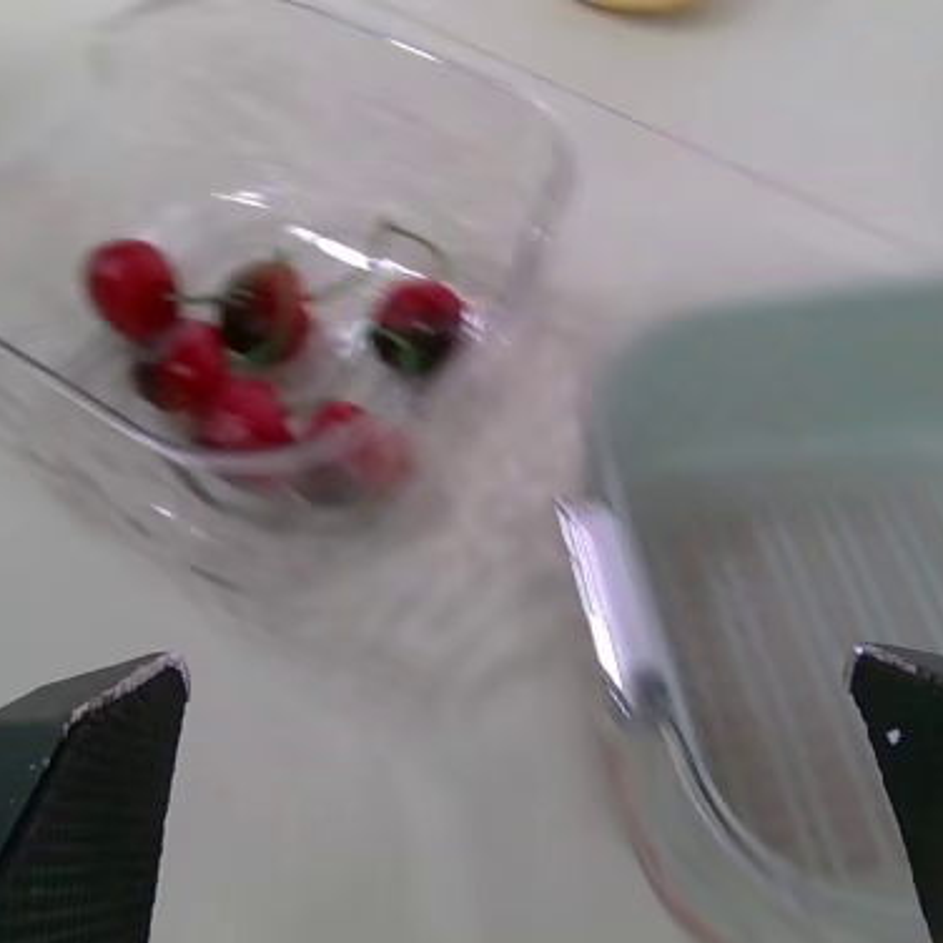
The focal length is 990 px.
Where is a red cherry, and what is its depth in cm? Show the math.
Location: (126, 274)
Edge pixels: (104, 317), (164, 256)
Apparent size = √((164 − 104)² + (317 − 256)²) = 86 px
Physical size ≈ 2.6 cm
Depth = focal length × physical size / apparent size = 990 × 2.6 / 86 = 29.9 cm
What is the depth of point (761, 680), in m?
0.26
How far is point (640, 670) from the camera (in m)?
0.18
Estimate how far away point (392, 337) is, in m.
0.30
